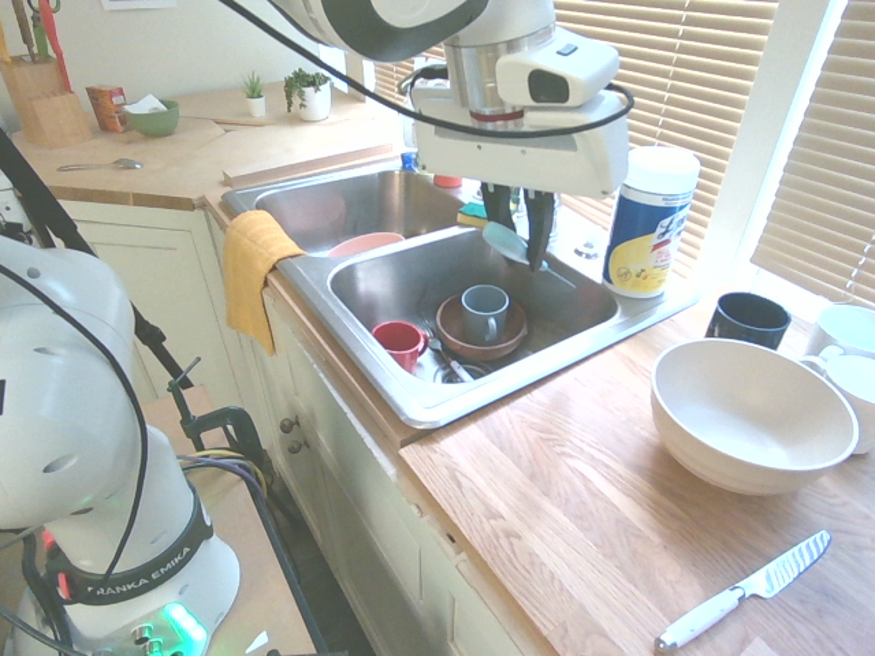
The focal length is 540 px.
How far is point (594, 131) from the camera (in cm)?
40.3
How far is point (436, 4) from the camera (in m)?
0.340
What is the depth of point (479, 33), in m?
0.392
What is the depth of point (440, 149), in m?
0.521
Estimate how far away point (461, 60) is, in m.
0.413
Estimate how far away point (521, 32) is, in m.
0.391
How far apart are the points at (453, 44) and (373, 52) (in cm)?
8.3
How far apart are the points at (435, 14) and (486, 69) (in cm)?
7.5
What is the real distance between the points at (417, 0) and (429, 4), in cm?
0.9
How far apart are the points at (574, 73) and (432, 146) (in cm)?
17.7
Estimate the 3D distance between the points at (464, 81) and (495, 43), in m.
0.040
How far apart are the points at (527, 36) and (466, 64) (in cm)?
4.8
